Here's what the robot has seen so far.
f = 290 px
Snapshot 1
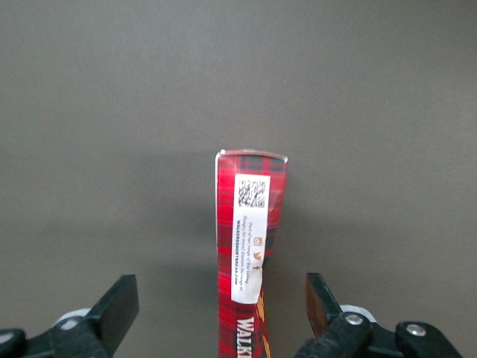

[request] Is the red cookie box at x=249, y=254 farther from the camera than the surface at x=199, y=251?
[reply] no
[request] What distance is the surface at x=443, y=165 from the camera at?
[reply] around 0.268 metres
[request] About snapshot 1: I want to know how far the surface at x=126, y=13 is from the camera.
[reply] around 0.241 metres
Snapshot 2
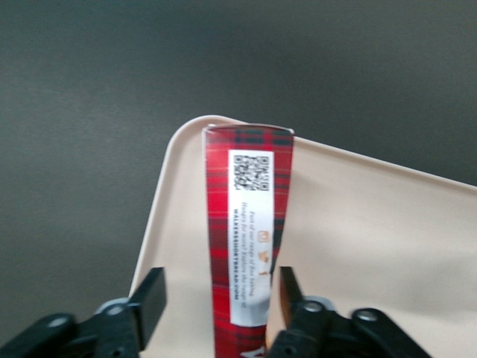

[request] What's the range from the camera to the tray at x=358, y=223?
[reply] around 0.238 metres
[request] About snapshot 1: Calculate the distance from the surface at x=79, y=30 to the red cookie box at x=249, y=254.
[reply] around 0.233 metres
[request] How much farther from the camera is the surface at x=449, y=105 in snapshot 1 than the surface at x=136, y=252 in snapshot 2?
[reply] 0.040 metres
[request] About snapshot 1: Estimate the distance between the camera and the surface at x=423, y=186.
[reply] around 0.270 metres
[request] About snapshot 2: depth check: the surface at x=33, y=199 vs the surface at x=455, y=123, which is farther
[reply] the surface at x=455, y=123
